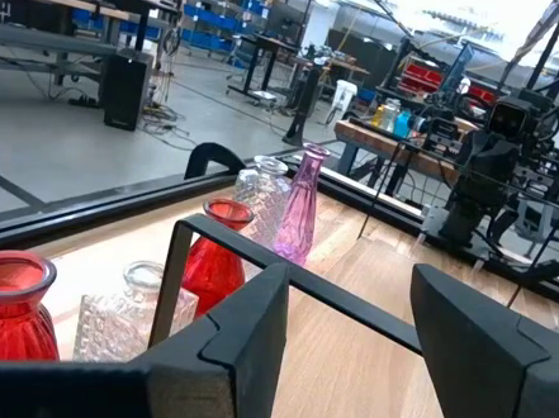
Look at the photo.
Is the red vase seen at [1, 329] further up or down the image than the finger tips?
The red vase seen at [1, 329] is further down in the image.

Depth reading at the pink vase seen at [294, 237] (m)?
It's about 0.449 metres away.

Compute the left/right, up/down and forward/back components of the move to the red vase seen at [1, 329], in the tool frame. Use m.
Measured from the fingertips in the gripper frame, the red vase seen at [1, 329] lies 0.158 metres to the left, 0.061 metres down and 0.062 metres forward.

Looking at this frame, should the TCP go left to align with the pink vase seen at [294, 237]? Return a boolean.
True

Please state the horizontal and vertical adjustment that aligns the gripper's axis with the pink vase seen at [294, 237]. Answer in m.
Move the gripper 0.037 metres to the left and 0.124 metres down.

